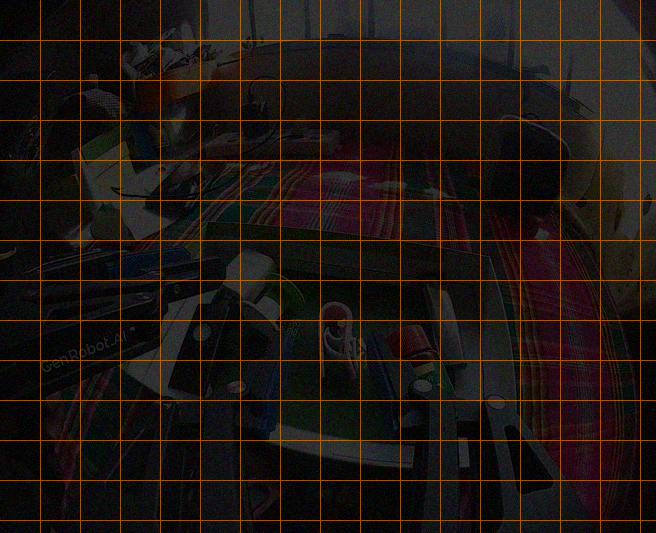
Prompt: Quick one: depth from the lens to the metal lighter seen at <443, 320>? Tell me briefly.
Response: 6 inches.

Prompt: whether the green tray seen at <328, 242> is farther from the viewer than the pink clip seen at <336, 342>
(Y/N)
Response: Y

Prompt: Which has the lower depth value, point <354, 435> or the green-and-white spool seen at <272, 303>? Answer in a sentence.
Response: Point <354, 435> is the nearer one.

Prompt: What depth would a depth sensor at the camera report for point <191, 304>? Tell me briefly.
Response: 7 inches.

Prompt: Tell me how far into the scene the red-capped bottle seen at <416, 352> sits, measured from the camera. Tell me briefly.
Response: About 5 inches from the camera.

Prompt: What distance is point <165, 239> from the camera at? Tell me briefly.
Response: 10 inches or so.

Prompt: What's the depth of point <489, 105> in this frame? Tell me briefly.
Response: Somewhere near 13 inches.

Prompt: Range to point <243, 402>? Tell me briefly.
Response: Roughly 3 inches from the viewpoint.

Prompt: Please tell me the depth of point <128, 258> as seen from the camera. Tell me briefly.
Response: 5 inches from the camera.

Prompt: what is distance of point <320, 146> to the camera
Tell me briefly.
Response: Somewhere near 15 inches.

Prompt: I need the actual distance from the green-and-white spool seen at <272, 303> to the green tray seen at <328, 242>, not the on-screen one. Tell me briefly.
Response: ~3 inches

